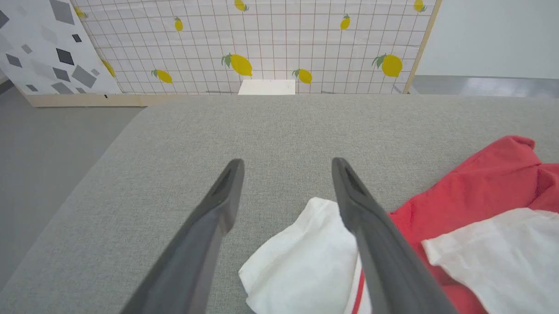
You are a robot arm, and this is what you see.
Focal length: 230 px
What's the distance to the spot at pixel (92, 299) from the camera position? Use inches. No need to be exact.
8 in
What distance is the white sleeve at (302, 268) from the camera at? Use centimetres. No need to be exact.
19 cm
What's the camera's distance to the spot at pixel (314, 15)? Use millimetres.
747 mm
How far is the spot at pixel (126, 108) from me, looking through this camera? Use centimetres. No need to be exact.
110 cm
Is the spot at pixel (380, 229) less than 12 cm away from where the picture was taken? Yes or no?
yes
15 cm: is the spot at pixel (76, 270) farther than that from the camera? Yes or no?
yes
